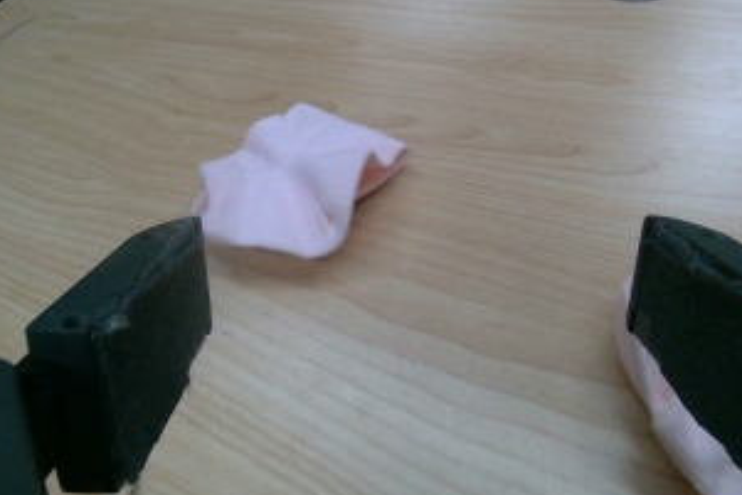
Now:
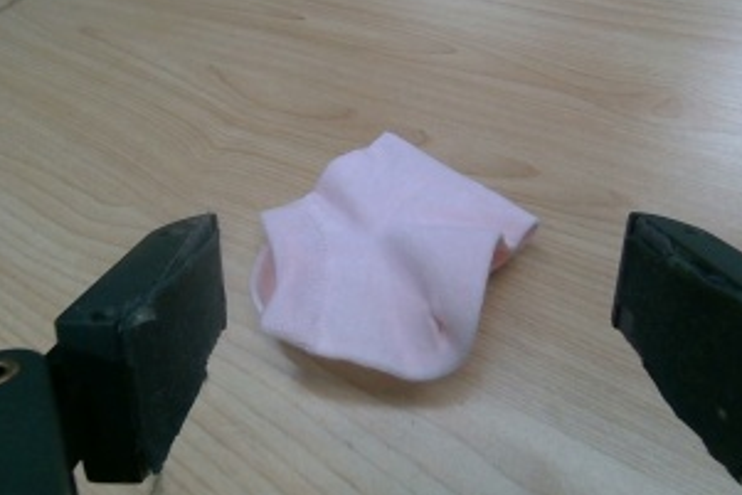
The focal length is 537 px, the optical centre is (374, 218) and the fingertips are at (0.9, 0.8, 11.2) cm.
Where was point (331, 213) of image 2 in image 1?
[252, 158]
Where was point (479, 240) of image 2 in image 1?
[355, 155]
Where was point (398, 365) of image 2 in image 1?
[297, 247]
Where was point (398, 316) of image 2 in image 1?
[297, 215]
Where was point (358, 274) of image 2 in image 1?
[269, 192]
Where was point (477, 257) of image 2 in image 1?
[352, 165]
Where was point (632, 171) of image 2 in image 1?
[489, 112]
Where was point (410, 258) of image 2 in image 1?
[307, 175]
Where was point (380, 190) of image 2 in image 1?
[289, 138]
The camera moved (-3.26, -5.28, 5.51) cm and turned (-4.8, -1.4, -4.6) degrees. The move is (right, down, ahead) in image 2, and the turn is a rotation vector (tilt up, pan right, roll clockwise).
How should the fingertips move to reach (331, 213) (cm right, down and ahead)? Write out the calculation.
In image 1: (252, 158)
Lens distortion: small
With the camera's turn undone = (252, 158) rotated by (4.8, 1.4, 4.6) degrees = (271, 103)
Parallax in y = 103 - 213 = -110 px
Pixels from centre = 103 - 218 = -115 px
Depth = (focal length · move down - pixels from centre · move ahead) / parallax = (537 · (-5.28) - (-115) · 5.51) / (-110) = (-2835.36 - (-633.65)) / (-110) = -2201.71 / (-110) = 20.0 cm
Right of the camera = (x - centre x) · depth / focal length = (331 - 374) · 20.0 / 537 = -1.6 cm
Down from the camera = (y - centre y) · depth / focal length = (213 - 218) · 20.0 / 537 = -0.2 cm
Offset = (right, down, depth) - fingertips = (-1.6, -0.2, 20.0) - (0.9, 0.8, 11.2) = (-2.5, -1.0, 8.8) cm
Between the fingers? no
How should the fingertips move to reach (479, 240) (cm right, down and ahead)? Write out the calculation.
In image 1: (355, 155)
Lens distortion: small
With the camera's turn undone = (355, 155) rotated by (4.8, 1.4, 4.6) degrees = (375, 108)
Parallax in y = 108 - 240 = -132 px
Pixels from centre = 108 - 218 = -110 px
Depth = (focal length · move down - pixels from centre · move ahead) / parallax = (537 · (-5.28) - (-110) · 5.51) / (-132) = (-2835.36 - (-606.1)) / (-132) = -2229.26 / (-132) = 16.9 cm
Right of the camera = (x - centre x) · depth / focal length = (479 - 374) · 16.9 / 537 = 3.3 cm
Down from the camera = (y - centre y) · depth / focal length = (240 - 218) · 16.9 / 537 = 0.7 cm
Offset = (right, down, depth) - fingertips = (3.3, 0.7, 16.9) - (0.9, 0.8, 11.2) = (2.4, -0.1, 5.7) cm
Between the fingers? no
